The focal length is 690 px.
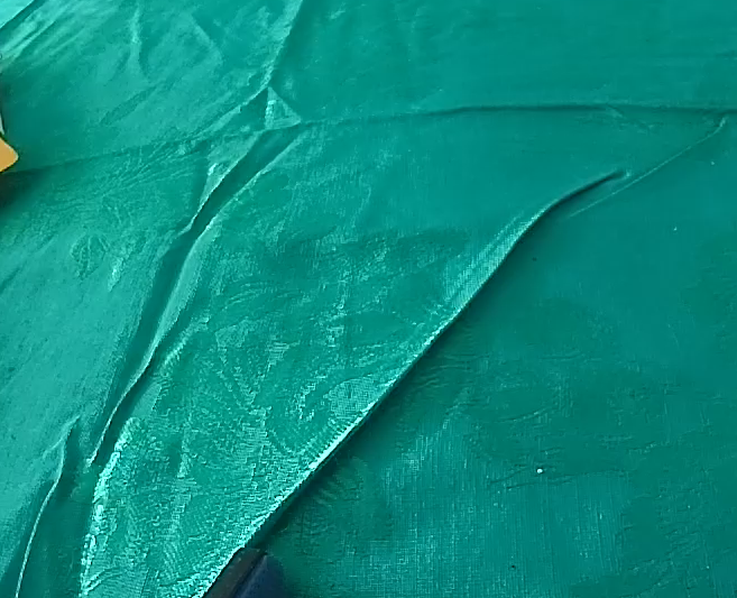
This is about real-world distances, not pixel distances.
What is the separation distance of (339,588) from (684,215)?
127mm

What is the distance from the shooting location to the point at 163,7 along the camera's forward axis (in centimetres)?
35.8

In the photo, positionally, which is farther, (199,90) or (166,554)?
(199,90)

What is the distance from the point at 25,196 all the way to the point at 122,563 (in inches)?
6.46

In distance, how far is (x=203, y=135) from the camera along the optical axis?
0.781 feet

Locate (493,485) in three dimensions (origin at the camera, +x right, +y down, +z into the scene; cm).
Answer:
(2.3, 3.5, 12.6)

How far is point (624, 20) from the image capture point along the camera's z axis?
25.6 centimetres

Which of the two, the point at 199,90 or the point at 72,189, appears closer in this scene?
the point at 72,189

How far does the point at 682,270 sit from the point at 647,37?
13.5 centimetres

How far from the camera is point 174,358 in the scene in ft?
0.542

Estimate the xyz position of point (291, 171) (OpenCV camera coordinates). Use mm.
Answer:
(-25, -39, 210)

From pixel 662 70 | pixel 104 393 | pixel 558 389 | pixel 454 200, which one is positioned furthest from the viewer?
pixel 662 70

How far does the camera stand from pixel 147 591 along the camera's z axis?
124 millimetres

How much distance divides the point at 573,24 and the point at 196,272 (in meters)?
0.179

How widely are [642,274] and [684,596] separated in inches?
3.16

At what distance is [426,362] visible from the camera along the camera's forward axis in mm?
150

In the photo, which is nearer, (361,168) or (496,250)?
(496,250)

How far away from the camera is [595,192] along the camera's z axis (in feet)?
0.592

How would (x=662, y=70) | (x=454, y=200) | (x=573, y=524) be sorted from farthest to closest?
(x=662, y=70) > (x=454, y=200) > (x=573, y=524)

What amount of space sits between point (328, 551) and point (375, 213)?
0.096 metres

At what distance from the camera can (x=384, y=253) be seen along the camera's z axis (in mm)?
176

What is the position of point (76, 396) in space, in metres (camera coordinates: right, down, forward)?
(-0.075, 0.022, 0.163)

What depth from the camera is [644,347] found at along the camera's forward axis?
0.464 ft
